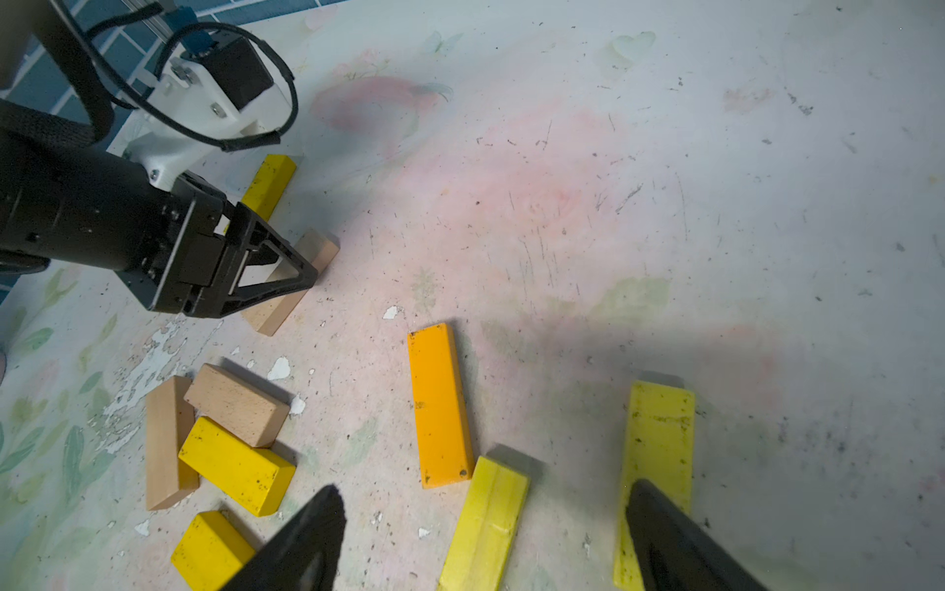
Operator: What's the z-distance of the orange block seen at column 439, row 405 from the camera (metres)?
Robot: approximately 0.20 metres
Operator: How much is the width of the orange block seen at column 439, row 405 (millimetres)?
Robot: approximately 32 millimetres
